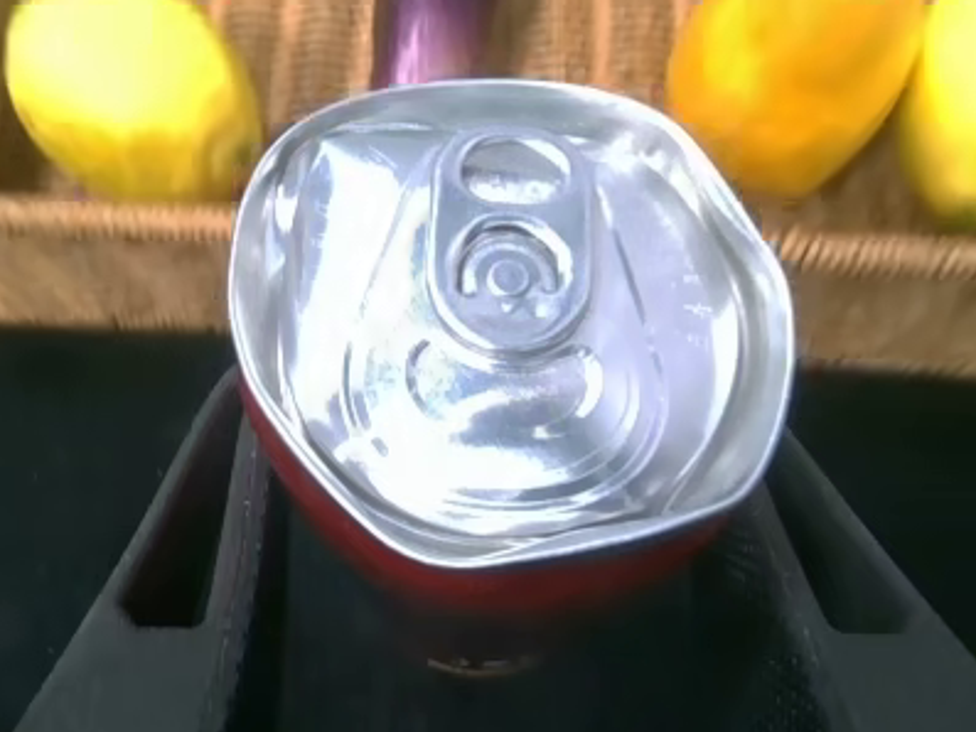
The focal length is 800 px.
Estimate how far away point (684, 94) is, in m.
0.237
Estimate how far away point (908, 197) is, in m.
0.257
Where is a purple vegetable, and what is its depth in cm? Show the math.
Position in the image: (419, 42)
Endpoints: (377, 27), (490, 27)
Span in the image = 490 - 377 = 113 px
Physical span ~ 3.8 cm
Distance = focal length * physical span / span in the image = 800 * 3.8 / 113 = 26.9 cm
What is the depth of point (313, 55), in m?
0.298
